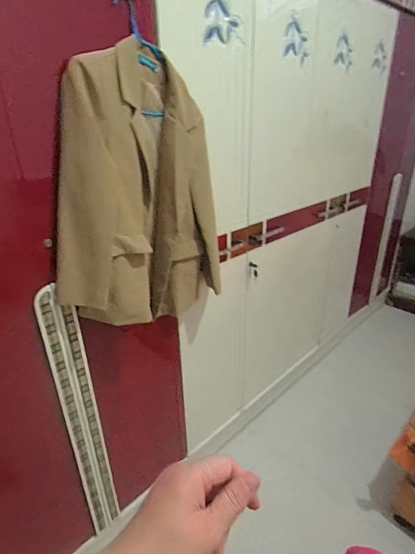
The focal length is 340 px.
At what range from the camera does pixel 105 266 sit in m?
0.866

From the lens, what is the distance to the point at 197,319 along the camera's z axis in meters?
1.340

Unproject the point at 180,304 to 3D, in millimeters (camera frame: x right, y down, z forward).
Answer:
(-94, 96, 1203)

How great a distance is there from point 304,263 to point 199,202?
1198mm

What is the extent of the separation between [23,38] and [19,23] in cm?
2.5

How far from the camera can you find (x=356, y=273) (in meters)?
2.199

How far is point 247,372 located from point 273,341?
0.955 ft

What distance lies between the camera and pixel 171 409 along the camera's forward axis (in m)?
1.371

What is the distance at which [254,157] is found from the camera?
1285 mm

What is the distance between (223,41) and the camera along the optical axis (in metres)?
1.024

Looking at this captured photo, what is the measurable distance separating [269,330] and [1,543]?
166.0 centimetres

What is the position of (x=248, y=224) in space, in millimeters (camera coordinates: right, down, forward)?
(165, -213, 1375)

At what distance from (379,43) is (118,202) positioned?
158.9 centimetres

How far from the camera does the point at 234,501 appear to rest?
27.5cm

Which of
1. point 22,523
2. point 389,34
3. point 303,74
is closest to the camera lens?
point 22,523

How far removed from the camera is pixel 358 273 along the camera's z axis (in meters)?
2.205

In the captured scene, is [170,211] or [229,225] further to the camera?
[229,225]

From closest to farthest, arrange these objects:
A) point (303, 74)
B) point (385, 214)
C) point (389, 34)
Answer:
point (303, 74), point (389, 34), point (385, 214)

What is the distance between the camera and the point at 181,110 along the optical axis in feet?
3.078

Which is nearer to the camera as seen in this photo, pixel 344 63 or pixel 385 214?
pixel 344 63

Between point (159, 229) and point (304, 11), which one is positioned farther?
point (304, 11)

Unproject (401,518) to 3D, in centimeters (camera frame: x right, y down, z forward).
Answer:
(76.7, 95.2, 134.8)

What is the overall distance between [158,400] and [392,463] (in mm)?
950
